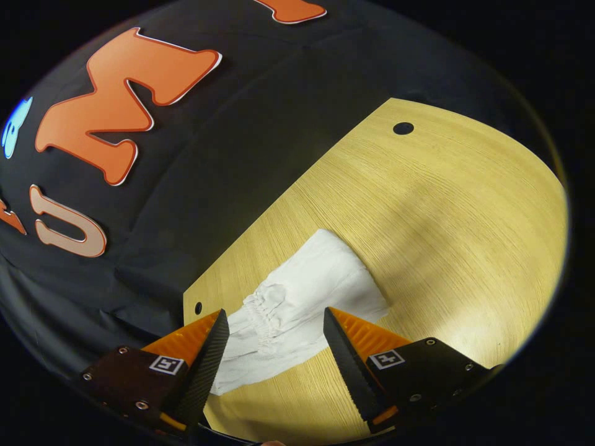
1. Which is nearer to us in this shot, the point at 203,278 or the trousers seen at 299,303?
The trousers seen at 299,303.
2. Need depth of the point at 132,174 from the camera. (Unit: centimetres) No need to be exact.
28 centimetres.
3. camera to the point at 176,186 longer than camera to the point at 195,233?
No.
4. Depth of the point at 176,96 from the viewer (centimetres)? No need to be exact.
22 centimetres.
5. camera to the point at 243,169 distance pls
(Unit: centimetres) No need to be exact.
41 centimetres.
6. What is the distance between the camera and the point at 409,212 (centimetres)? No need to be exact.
29 centimetres.
